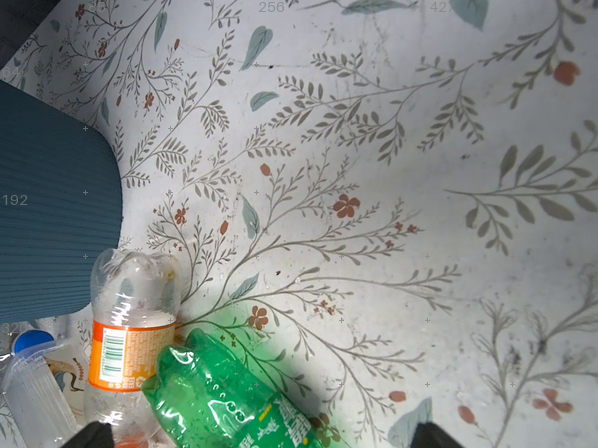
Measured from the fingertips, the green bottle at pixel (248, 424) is eighty-eight millimetres away.
